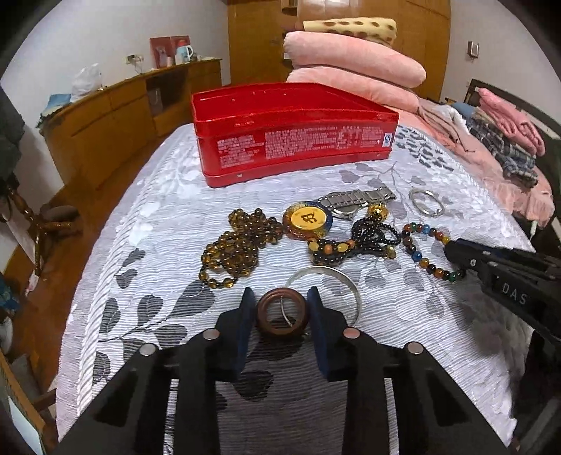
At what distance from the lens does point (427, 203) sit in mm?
195

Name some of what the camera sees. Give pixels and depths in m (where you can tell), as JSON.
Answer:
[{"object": "yellow pendant", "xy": [307, 219], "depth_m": 0.157}, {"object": "open red tin", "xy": [291, 140], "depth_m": 0.191}, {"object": "amber bead necklace", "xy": [235, 245]}, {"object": "steel watch", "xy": [354, 201], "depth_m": 0.179}, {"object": "brown ring", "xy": [282, 313]}, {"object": "wide silver bangle", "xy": [336, 280]}]

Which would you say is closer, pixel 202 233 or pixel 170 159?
pixel 202 233

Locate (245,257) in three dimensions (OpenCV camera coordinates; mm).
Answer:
(-22, 12, 134)

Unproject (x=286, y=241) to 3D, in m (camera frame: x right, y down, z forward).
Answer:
(0.004, 0.002, 0.155)

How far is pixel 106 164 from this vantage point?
101.9 centimetres

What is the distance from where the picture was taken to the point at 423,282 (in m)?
0.131

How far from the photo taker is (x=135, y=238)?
154mm

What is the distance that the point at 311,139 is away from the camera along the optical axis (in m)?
0.198

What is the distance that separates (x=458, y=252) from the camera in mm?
130

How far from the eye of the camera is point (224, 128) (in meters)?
0.160

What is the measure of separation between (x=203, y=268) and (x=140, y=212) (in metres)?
0.105

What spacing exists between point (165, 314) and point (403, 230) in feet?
0.615

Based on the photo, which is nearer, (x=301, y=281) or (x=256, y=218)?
(x=301, y=281)

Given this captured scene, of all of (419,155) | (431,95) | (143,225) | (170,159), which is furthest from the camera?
(431,95)

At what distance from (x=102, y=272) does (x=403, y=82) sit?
3.708ft

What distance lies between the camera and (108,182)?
108.8cm

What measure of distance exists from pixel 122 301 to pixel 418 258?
8.62 inches
